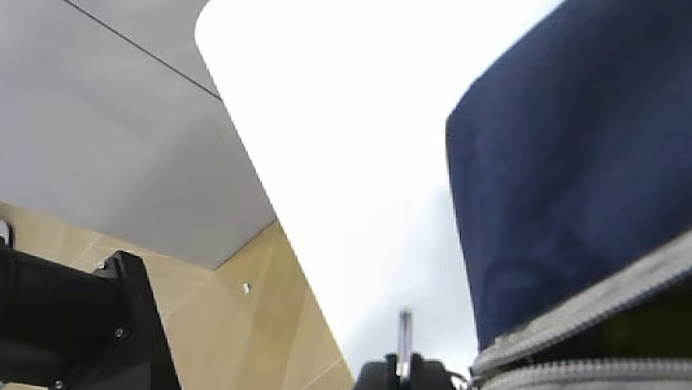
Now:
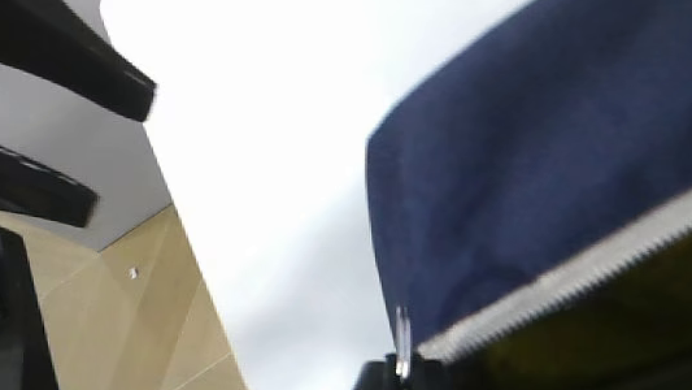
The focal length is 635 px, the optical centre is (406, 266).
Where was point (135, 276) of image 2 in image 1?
[248, 291]
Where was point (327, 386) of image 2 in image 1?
hidden
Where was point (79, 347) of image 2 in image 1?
[203, 361]
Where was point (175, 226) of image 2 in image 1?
[281, 241]
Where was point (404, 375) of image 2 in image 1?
on the gripper
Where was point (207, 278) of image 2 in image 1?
[311, 284]
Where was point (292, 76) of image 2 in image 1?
[378, 75]
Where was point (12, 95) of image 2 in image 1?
[126, 131]
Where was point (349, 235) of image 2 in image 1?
[447, 230]
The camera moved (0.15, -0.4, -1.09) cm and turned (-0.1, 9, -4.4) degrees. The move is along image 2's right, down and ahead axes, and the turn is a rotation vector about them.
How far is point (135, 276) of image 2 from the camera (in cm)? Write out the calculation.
Match in image 1: (248, 291)
Lens distortion: small
Corrected for the turn = (248, 291) rotated by (0.1, -9, 4.4) degrees = (135, 274)
Parallax in y = 274 - 276 = -2 px, too small to triangulate
Depth ≈ 155.8 cm
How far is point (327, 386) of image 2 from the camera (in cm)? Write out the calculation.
Match in image 1: hidden, so can't triangulate
Depth ≈ 38.2 cm
